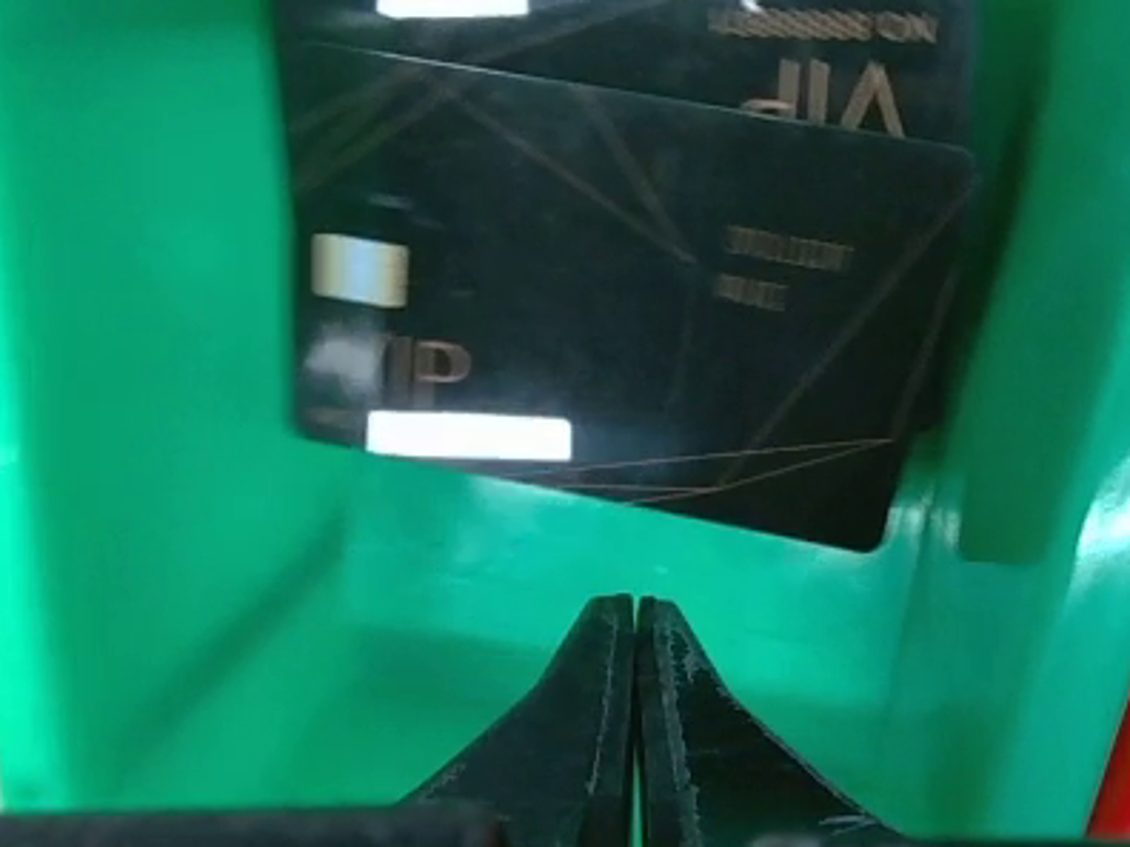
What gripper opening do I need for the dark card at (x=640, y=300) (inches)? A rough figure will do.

2 in

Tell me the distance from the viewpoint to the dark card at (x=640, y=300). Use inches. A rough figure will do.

6 in

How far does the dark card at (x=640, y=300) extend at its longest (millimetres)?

83 mm

